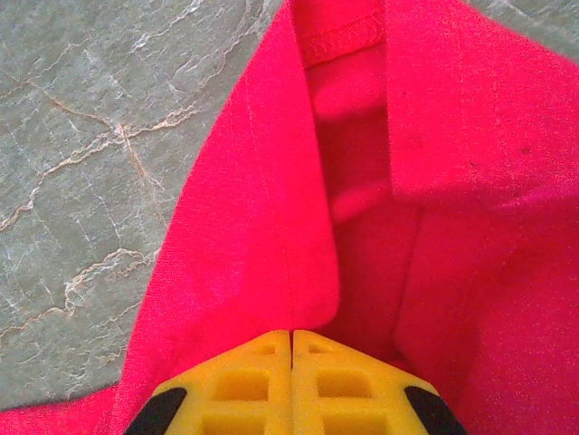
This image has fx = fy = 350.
Estimate the camera's range to the shirt located at (470, 227). Give it in centimetres. Format: JSON
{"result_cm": 9.1}
What's the distance to the surface at (57, 367) from the camera position, in centimetres? Format: JSON
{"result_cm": 13.8}
Estimate the camera's range to the stitched hem located at (339, 32). Give it in centimetres. Format: JSON
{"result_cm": 9.9}
Depth estimate for the surface at (505, 111), please. Give it in centimetres. Format: JSON
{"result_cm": 8.3}
how about the surface at (460, 407), is it farther than 20 cm from the camera
Format: JSON
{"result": false}
